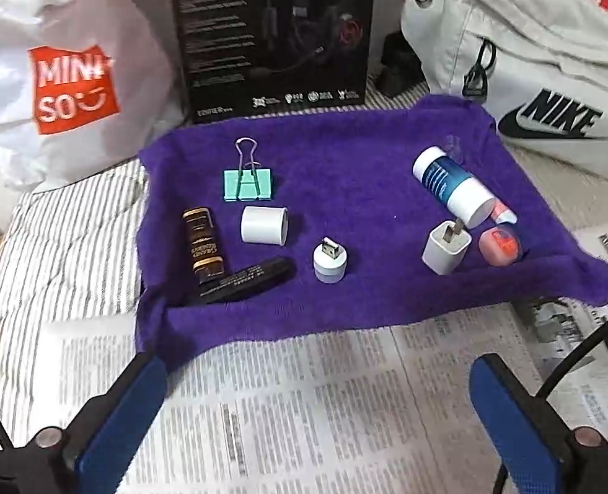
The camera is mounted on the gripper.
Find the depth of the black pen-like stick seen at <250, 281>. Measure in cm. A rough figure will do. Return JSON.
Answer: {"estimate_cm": 26}
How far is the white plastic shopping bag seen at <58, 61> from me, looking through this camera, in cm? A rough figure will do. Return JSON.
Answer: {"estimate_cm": 25}
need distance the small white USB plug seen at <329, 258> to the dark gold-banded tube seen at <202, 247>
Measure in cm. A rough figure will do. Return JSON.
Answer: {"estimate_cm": 10}
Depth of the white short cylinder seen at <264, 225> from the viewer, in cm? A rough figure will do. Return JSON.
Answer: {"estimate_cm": 28}
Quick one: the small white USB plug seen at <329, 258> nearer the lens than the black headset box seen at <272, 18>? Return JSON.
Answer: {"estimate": true}
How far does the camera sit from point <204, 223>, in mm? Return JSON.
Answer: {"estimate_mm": 303}
